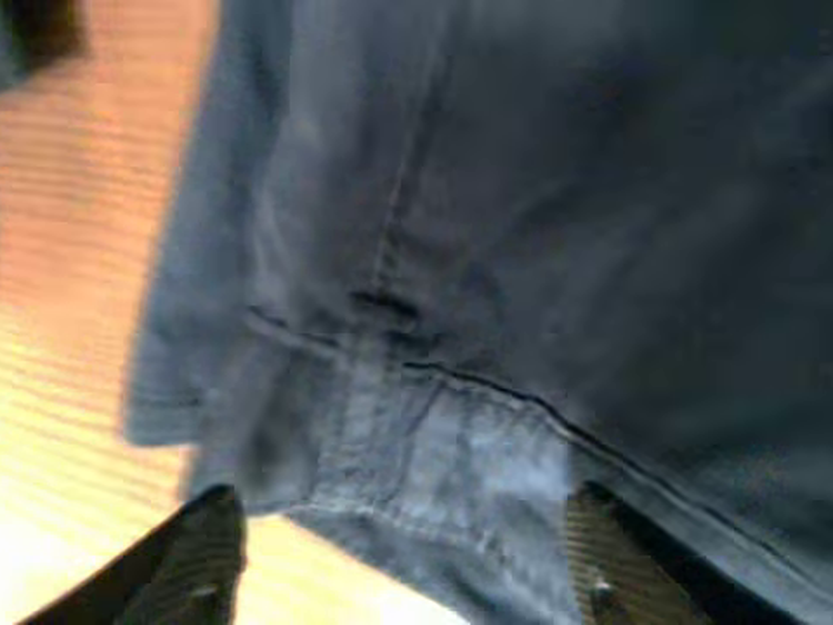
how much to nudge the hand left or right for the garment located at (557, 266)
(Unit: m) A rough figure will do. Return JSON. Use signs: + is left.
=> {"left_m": -0.03}
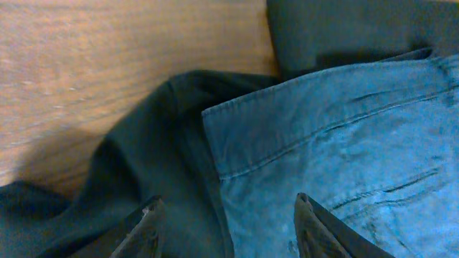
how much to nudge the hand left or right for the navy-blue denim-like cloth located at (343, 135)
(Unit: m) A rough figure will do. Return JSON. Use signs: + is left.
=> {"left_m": -0.08}
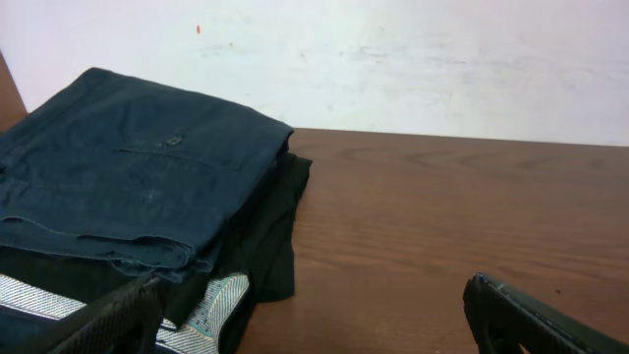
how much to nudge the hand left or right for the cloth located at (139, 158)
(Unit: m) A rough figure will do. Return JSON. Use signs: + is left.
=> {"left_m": 0.16}
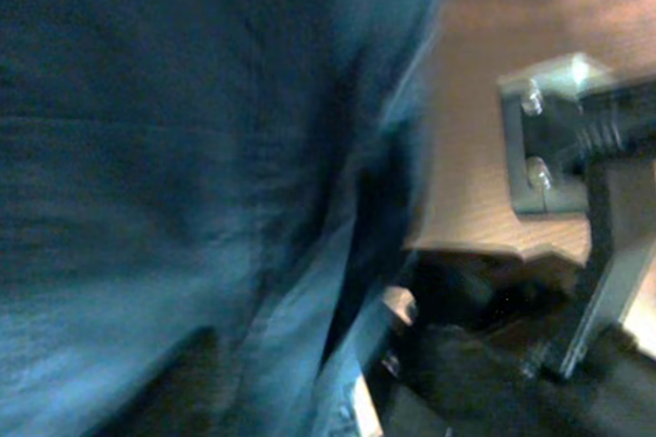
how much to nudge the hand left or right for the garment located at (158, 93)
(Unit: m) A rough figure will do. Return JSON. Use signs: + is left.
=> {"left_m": 0.07}
